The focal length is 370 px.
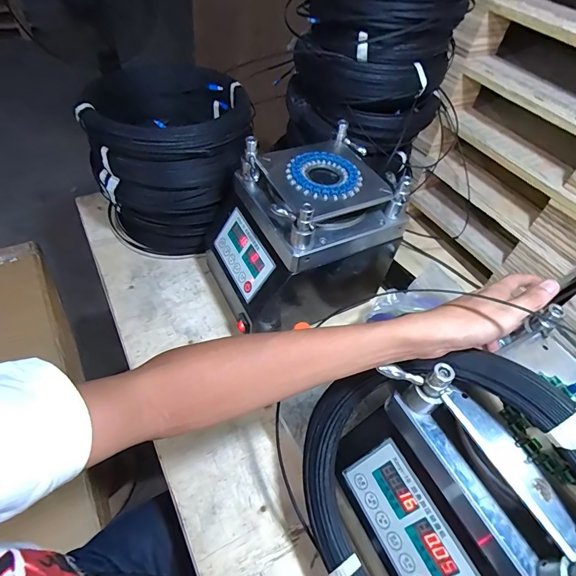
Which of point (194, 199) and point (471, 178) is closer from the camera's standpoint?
point (194, 199)

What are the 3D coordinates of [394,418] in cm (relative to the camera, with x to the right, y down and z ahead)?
(12.7, 15.6, 44.3)

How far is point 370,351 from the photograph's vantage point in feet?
1.134

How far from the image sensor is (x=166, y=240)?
2.600ft

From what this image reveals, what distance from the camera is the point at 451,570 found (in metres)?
0.372

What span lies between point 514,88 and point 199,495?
3.110ft

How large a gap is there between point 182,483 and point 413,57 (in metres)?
0.859

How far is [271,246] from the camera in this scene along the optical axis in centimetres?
58.0

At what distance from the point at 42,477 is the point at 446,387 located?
0.342 metres

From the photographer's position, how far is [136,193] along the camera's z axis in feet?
2.255

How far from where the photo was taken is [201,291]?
0.758m

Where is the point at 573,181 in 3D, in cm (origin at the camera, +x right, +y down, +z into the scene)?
(56.2, -20.9, 73.4)

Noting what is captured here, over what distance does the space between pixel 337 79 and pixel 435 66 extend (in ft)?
0.663

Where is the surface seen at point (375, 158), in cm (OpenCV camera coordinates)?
(20.6, -30.6, 87.8)

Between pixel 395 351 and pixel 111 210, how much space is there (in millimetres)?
770

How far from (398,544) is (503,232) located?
79.9 centimetres

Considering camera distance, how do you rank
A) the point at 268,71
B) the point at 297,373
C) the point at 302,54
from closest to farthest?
the point at 297,373 < the point at 302,54 < the point at 268,71

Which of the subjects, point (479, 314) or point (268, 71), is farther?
point (268, 71)

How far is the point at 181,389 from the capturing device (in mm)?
326

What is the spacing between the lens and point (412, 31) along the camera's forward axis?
2.208ft

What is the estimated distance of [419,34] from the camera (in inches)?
27.18

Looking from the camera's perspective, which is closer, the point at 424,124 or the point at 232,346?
the point at 232,346

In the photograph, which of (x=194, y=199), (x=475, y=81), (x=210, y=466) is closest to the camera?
(x=210, y=466)
